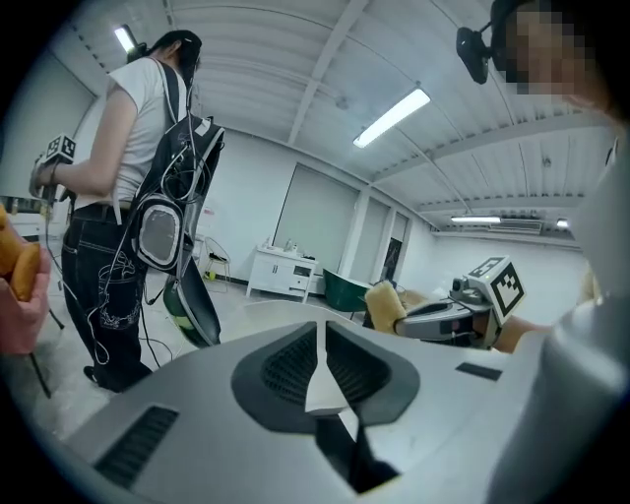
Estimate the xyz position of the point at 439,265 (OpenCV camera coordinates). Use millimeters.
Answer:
(3913, 495, 4029)

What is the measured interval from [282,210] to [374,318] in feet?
9.334

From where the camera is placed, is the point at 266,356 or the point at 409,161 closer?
the point at 266,356

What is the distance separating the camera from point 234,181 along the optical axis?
2.350 m

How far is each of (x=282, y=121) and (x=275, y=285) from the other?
9.149ft

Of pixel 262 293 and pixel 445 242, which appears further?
pixel 445 242

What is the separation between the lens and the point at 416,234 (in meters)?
4.051

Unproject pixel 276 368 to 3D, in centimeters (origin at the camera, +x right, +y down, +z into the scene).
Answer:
(-2.3, 6.3, 6.5)

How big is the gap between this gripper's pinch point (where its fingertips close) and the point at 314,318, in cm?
32.4

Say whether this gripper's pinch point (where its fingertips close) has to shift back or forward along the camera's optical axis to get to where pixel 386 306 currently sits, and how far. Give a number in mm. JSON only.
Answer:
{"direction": "forward", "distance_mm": 87}

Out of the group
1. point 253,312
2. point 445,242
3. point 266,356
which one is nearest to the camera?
point 266,356

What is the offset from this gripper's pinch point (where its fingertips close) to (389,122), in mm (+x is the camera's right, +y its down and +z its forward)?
(782, -1485, 1155)

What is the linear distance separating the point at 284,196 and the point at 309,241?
3.384 ft

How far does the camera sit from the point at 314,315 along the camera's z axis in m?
0.404

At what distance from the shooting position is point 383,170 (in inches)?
109.47

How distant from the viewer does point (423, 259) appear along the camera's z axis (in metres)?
4.258

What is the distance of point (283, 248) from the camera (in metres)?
2.855

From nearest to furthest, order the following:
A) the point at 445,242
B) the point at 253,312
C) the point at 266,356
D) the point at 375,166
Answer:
the point at 266,356
the point at 253,312
the point at 375,166
the point at 445,242

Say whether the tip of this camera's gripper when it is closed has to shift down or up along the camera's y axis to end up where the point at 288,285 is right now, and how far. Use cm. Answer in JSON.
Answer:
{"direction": "down", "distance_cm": 53.5}

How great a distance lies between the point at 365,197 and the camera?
332.8 cm

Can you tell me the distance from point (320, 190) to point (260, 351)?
3262mm

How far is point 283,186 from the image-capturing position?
2.688 meters

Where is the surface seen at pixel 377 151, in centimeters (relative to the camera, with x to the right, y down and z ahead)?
(104.4, -176.3, 225.5)

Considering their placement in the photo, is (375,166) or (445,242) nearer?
(375,166)

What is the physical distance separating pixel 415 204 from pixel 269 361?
4.721m

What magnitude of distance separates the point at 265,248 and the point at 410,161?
284.6 cm

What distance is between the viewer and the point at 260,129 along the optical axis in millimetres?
2166
